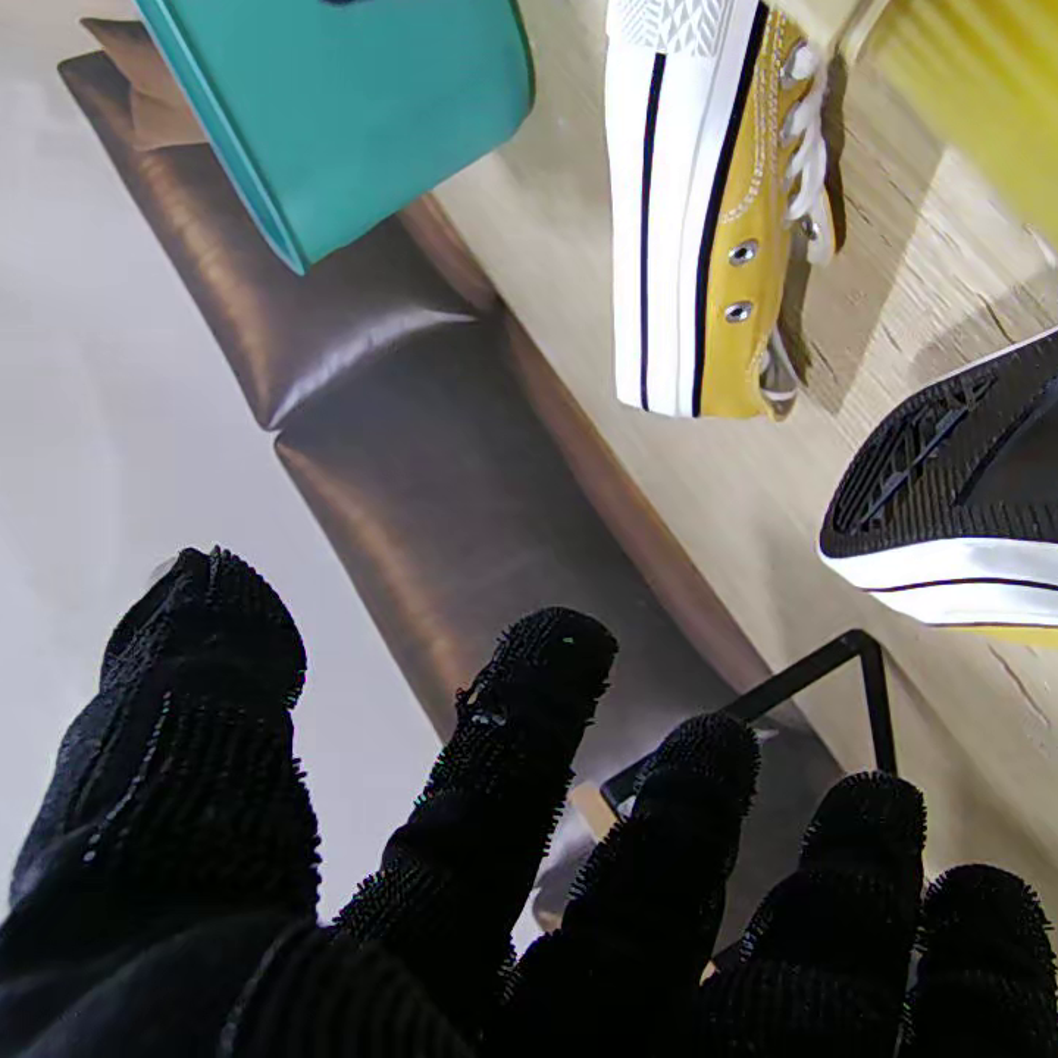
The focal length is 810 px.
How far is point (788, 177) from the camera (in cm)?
23.5
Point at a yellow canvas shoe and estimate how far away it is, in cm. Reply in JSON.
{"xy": [717, 68], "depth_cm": 18.7}
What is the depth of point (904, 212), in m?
0.232
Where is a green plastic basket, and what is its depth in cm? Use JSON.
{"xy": [351, 97], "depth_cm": 36.2}
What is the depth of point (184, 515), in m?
0.628
